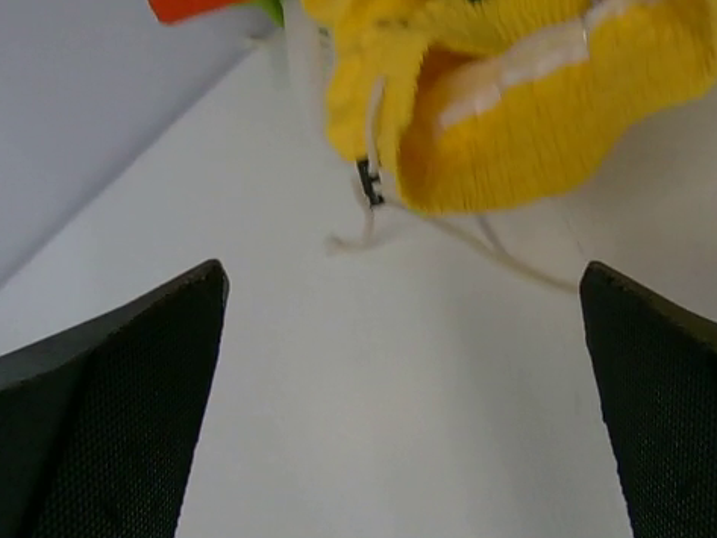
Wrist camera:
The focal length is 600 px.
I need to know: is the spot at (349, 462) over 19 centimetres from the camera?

Yes.

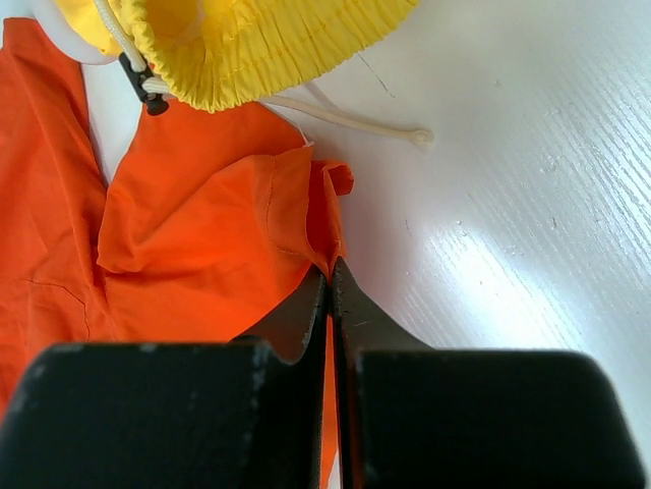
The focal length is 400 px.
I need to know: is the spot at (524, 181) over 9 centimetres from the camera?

Yes.

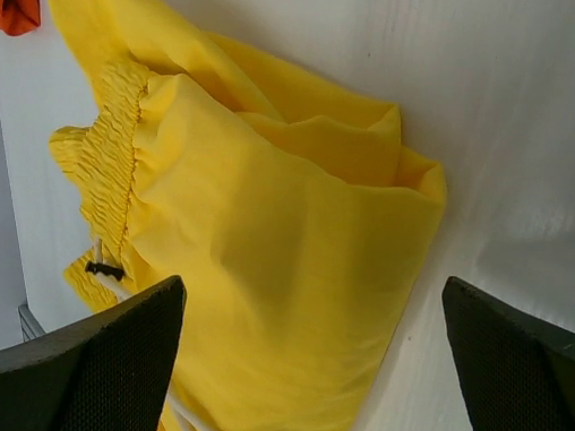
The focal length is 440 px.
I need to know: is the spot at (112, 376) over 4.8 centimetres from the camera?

Yes.

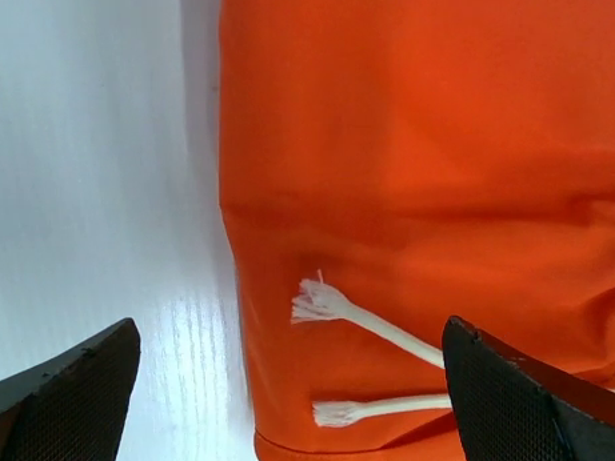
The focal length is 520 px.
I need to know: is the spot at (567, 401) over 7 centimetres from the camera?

Yes.

